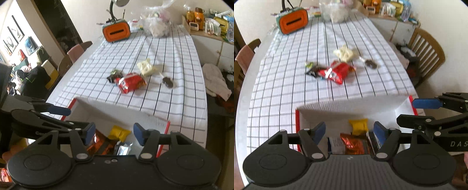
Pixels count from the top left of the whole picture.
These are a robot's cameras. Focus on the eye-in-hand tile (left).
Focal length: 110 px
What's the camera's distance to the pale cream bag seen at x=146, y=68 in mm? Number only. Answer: 418
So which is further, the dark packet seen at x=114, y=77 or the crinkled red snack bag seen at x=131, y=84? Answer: dark packet
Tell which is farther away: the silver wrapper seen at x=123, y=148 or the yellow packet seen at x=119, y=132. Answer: yellow packet
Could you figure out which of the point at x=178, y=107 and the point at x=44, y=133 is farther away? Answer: point at x=178, y=107
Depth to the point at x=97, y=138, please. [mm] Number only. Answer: 274
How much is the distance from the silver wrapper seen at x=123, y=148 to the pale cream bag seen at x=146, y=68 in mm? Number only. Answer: 318
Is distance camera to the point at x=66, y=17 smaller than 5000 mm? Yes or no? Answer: yes
